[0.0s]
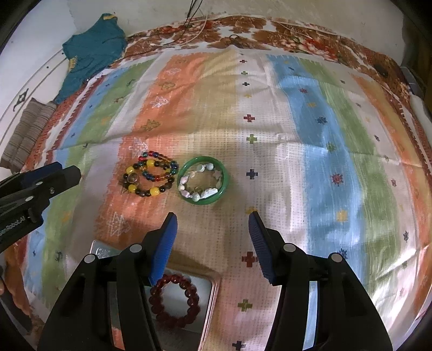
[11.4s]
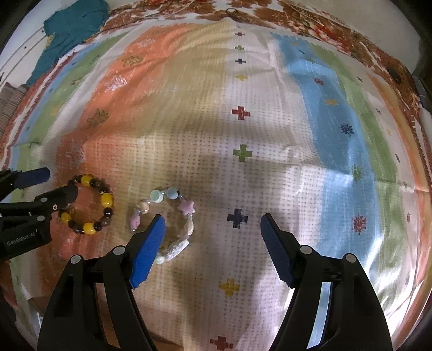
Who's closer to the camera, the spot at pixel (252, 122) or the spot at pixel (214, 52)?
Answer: spot at pixel (252, 122)
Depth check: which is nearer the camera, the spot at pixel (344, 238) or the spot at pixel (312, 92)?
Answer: spot at pixel (344, 238)
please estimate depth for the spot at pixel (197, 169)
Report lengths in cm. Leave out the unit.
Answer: 14.4
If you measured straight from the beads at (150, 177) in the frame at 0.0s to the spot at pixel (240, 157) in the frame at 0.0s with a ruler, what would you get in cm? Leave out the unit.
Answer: 14.0
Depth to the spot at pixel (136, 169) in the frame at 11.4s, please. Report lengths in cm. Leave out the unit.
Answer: 14.6
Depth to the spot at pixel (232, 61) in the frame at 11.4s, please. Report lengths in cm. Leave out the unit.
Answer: 20.7
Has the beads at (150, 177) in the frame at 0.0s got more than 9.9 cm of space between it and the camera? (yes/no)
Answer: Yes.
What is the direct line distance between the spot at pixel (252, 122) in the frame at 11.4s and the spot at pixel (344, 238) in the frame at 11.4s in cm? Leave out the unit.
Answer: 15.6
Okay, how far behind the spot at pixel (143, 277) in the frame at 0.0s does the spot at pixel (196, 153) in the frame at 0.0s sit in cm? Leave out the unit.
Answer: 19.7
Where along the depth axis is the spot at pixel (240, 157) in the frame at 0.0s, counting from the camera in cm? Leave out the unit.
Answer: 24.2
